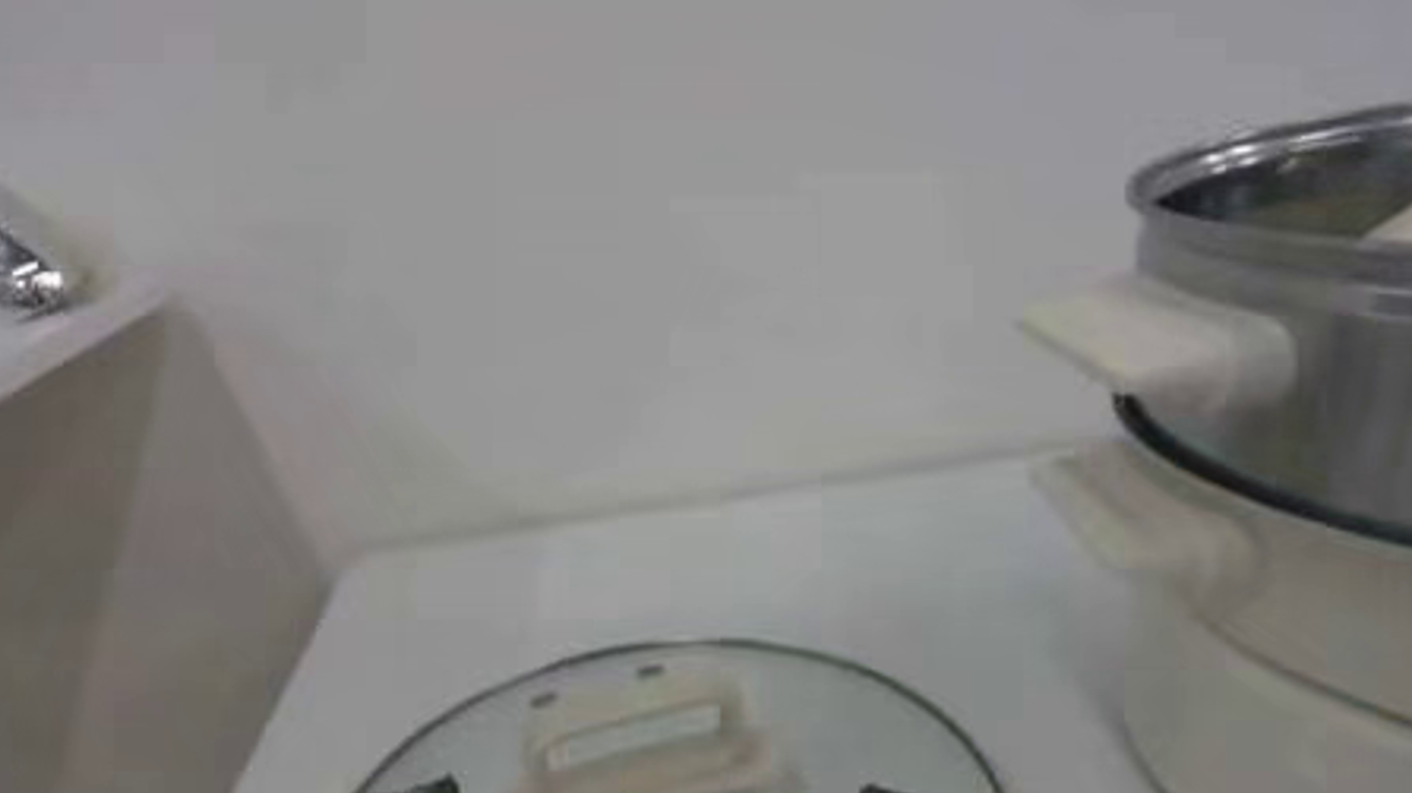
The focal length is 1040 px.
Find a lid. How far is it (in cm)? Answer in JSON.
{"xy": [664, 766], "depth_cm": 40.9}
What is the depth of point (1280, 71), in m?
0.590
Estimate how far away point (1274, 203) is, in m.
0.391
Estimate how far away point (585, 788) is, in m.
0.405
